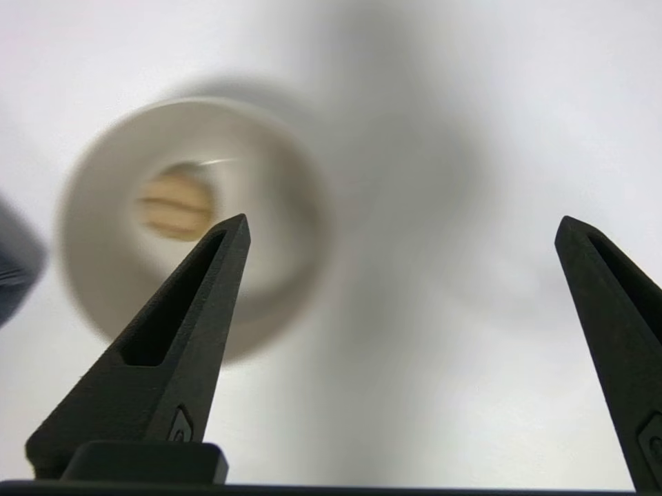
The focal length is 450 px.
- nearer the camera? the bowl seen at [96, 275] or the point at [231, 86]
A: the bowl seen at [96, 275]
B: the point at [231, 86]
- A: the bowl seen at [96, 275]
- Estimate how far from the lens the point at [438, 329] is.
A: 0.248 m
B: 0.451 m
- A: 0.248 m
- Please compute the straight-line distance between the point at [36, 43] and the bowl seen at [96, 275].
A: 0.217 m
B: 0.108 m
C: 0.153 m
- C: 0.153 m
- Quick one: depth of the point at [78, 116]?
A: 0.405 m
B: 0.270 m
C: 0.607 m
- B: 0.270 m
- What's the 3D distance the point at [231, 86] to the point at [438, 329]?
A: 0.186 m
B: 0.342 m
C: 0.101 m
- A: 0.186 m
